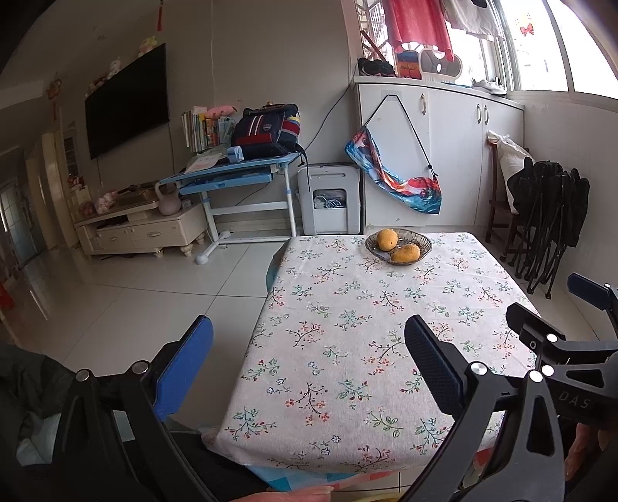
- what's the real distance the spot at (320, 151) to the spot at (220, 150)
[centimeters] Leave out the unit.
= 63.9
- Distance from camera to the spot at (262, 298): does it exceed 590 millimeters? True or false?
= True.
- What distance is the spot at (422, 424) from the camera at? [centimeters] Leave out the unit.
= 18.4
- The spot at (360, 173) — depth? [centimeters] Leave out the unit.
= 132.9
